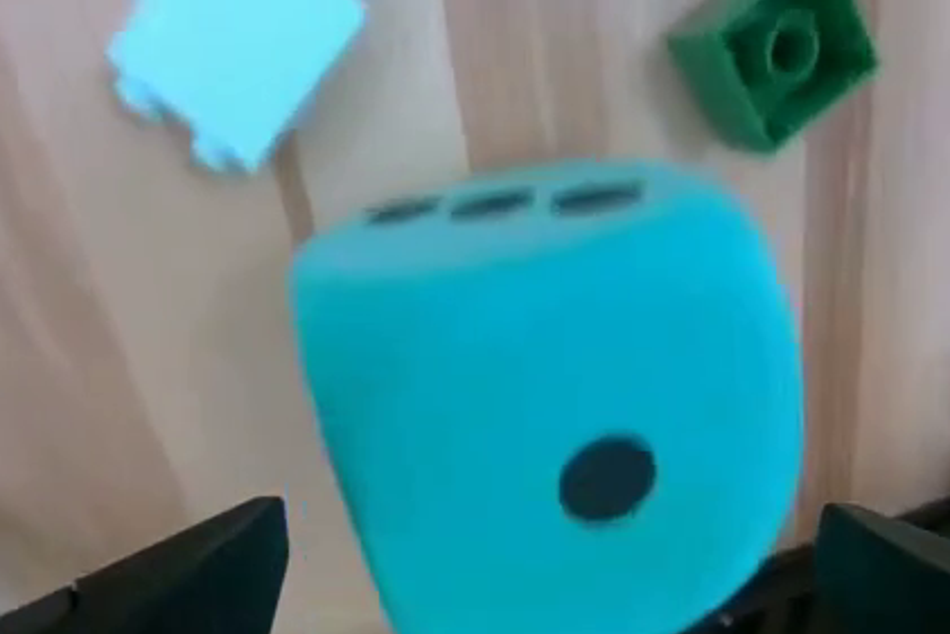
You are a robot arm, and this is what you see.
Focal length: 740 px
In the image from the wrist camera, what shift lines the gripper up on the cyan die in cm? Digits only. Count right and down as positive.
(-0.2, -1.6)
